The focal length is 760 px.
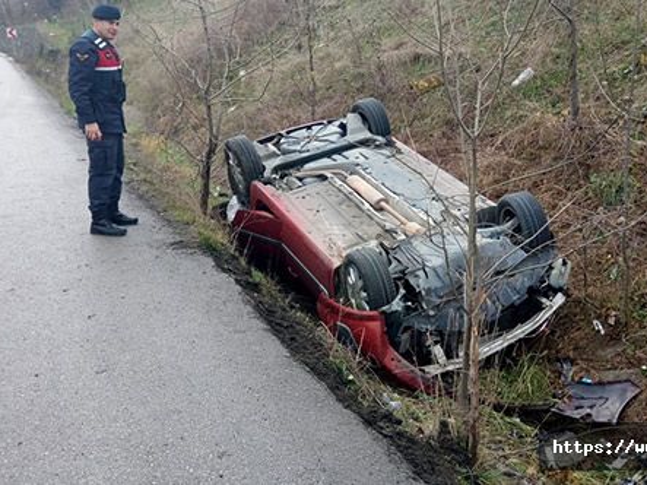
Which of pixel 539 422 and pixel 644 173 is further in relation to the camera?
pixel 644 173

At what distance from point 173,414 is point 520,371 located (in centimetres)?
245

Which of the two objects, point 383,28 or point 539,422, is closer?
point 539,422

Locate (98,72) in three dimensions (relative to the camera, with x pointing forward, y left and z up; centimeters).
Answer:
(610, 177, 134)

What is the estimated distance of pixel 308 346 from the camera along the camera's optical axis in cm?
463

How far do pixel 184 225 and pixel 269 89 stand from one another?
658cm

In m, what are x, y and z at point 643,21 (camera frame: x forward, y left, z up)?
(8.04, -3.43, 2.37)

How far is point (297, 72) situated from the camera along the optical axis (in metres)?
12.7

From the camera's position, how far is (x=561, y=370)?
5134mm

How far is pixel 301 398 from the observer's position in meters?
3.90

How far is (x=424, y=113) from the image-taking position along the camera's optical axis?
9.32 meters

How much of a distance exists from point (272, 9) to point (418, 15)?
20.4ft

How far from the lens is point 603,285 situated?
18.2 ft

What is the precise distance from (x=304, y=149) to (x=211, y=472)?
406 cm

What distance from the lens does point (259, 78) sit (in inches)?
547

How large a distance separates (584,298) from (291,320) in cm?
216

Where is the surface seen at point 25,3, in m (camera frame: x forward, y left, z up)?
(47.58, 18.25, 14.64)

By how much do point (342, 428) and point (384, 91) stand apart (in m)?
7.11

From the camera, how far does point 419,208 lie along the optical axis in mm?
5689

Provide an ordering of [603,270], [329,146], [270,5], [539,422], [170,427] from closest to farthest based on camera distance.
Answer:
[170,427], [539,422], [603,270], [329,146], [270,5]

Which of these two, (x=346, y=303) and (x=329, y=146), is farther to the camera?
(x=329, y=146)

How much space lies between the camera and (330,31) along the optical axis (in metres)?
13.8

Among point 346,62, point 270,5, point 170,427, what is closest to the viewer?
point 170,427
